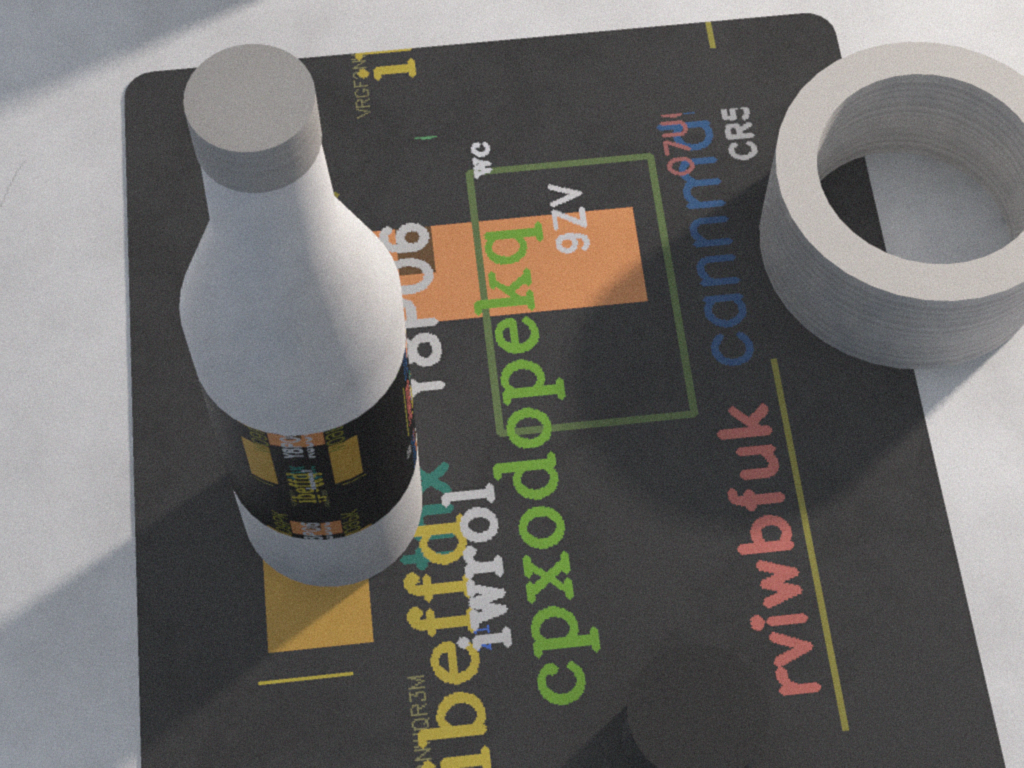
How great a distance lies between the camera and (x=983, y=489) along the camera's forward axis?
652 millimetres

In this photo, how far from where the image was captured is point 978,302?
0.63 m

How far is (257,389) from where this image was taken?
511 millimetres

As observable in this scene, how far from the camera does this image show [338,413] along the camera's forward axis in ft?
1.73

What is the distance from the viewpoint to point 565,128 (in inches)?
28.22

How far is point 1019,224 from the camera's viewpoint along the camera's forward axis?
0.68m

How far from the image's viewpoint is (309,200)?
464 millimetres

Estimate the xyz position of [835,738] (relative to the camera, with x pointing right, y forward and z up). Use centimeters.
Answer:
(10.2, 61.2, -11.2)

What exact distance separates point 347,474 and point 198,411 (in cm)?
11.9

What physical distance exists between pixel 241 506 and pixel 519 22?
23.6 centimetres

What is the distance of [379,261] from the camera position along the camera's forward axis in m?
0.52

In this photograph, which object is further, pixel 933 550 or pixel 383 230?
pixel 383 230

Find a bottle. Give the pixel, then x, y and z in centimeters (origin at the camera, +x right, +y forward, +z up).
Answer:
[296,331], at (-5.5, 49.7, 1.3)

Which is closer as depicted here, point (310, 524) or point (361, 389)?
point (361, 389)

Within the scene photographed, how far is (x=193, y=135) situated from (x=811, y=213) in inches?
10.41

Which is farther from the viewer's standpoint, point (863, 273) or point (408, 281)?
point (408, 281)

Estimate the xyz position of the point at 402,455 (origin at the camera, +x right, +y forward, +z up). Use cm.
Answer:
(-3.3, 58.4, -2.1)

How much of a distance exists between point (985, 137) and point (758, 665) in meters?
0.21
